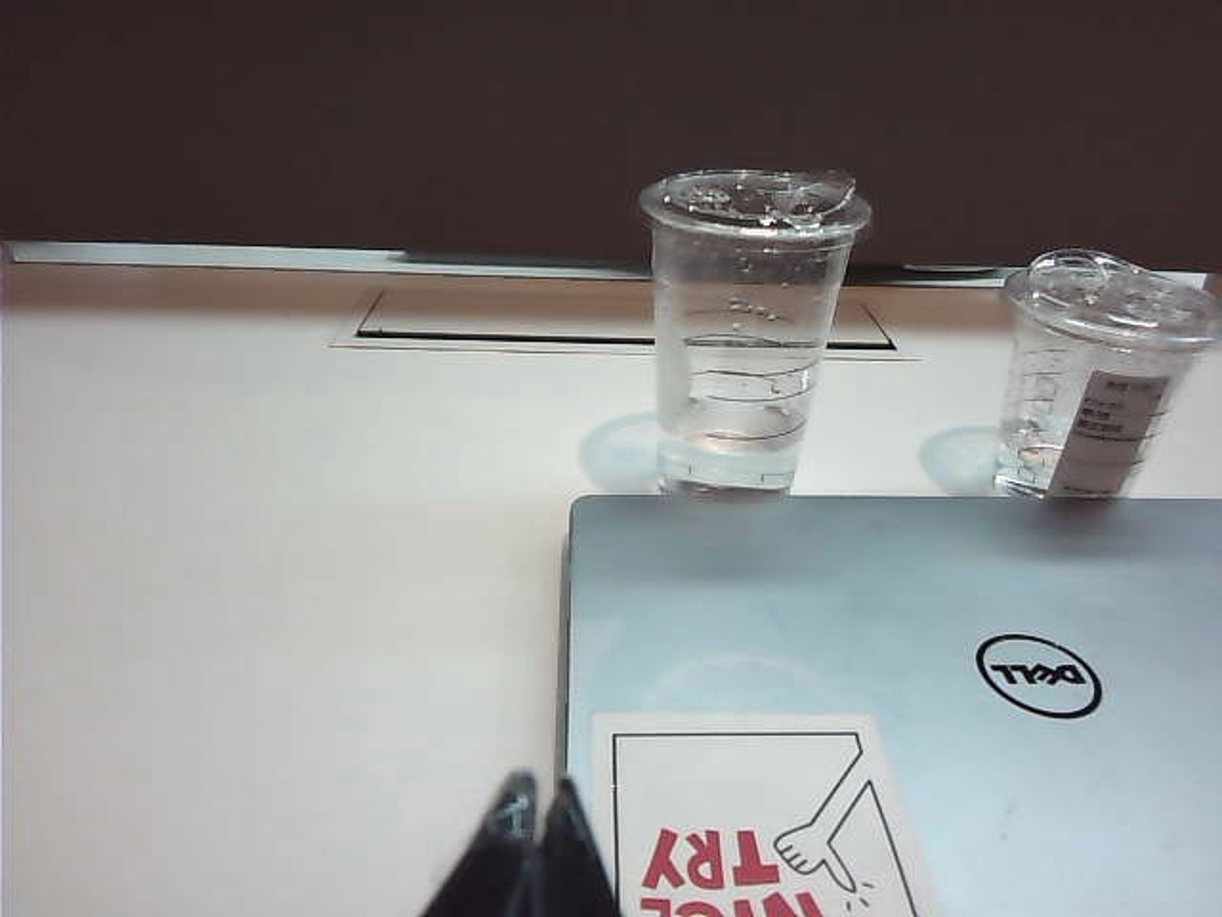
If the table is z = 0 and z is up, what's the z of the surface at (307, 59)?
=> The surface at (307, 59) is 0.158 m above the table.
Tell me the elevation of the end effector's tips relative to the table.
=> The fingertips are 0.146 m off the table.
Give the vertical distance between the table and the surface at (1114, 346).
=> The surface at (1114, 346) is 0.094 m above the table.
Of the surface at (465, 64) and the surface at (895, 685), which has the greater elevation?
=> The one that's higher is the surface at (465, 64).
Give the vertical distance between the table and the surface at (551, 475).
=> Relative to the table, the height of the surface at (551, 475) is 0.000 m.
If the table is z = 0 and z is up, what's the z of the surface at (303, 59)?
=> The surface at (303, 59) is 0.158 m above the table.
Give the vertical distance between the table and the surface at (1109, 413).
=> The surface at (1109, 413) is 0.063 m above the table.
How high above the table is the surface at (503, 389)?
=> Measured up from the table, the surface at (503, 389) is at 0.000 m.
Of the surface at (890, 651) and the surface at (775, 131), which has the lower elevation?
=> The one that's lower is the surface at (890, 651).
